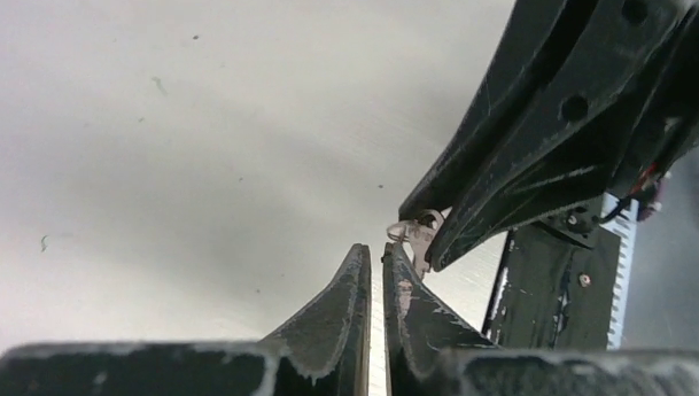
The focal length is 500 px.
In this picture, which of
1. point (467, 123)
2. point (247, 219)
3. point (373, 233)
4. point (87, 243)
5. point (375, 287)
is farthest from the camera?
point (373, 233)

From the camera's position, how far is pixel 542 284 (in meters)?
0.418

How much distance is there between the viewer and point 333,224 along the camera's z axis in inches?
15.14

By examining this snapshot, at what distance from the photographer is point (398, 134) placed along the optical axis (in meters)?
0.429

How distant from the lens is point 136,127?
14.43 inches

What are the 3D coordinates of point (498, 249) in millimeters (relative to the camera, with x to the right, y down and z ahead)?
(129, 44, 420)

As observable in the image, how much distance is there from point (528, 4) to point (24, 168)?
0.329 metres

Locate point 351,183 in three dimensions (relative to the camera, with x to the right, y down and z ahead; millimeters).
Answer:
(3, -12, 401)

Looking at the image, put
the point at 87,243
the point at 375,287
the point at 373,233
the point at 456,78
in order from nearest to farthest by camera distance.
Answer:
the point at 375,287 < the point at 87,243 < the point at 373,233 < the point at 456,78

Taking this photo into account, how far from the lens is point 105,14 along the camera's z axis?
0.390m

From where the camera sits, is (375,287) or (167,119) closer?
(375,287)

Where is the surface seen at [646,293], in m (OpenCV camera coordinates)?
(0.281, 0.090, 0.448)

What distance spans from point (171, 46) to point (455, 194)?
298mm

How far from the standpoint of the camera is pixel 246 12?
42.7 centimetres

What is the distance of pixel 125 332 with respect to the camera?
321mm

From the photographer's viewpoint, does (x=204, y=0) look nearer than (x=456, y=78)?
Yes

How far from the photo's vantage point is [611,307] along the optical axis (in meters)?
0.429

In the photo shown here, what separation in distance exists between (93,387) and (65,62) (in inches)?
15.70

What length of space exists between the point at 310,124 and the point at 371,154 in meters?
0.056

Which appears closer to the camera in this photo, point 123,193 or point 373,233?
point 123,193

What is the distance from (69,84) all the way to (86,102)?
1.8cm

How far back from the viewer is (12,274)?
315mm

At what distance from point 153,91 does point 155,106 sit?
0.51 inches
